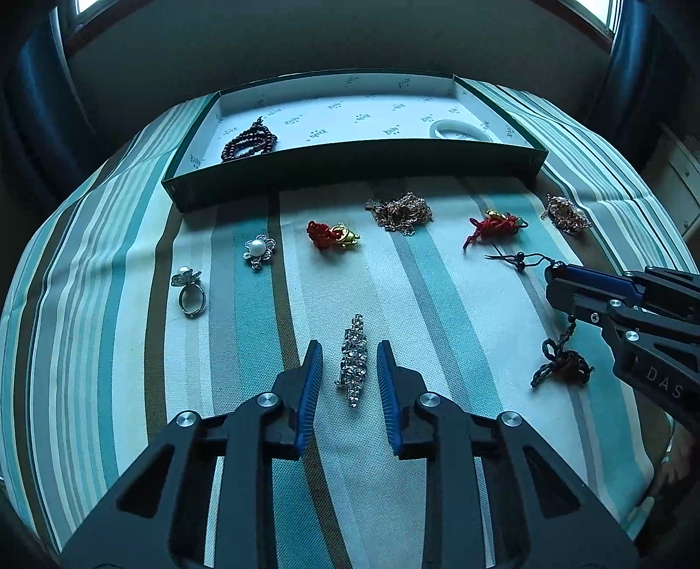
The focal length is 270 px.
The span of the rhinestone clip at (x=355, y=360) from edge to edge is 12 millimeters.
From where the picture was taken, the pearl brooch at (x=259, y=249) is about 153 millimeters away.
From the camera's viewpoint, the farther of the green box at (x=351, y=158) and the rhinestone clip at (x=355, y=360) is the green box.
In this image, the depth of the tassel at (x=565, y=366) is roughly 115 millimeters.
